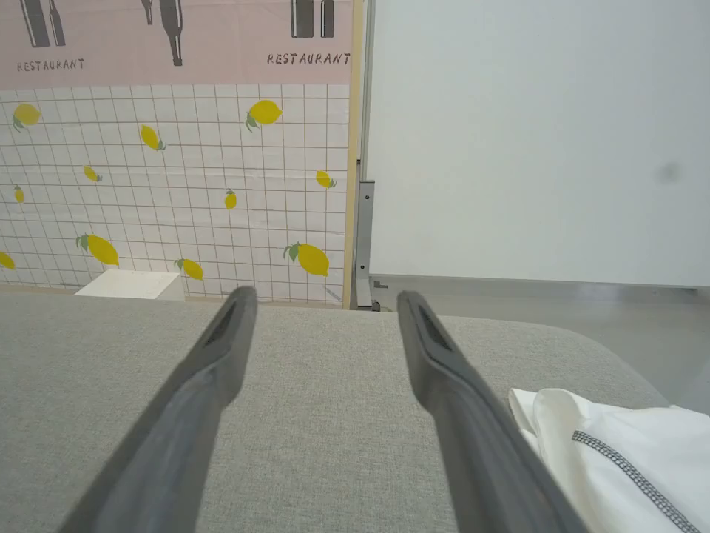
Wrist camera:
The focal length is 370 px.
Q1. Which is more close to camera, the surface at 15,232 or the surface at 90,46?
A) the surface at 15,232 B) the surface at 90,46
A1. B

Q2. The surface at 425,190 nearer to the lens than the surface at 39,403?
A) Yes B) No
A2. B

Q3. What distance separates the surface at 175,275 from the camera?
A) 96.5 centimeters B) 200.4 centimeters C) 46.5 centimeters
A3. A

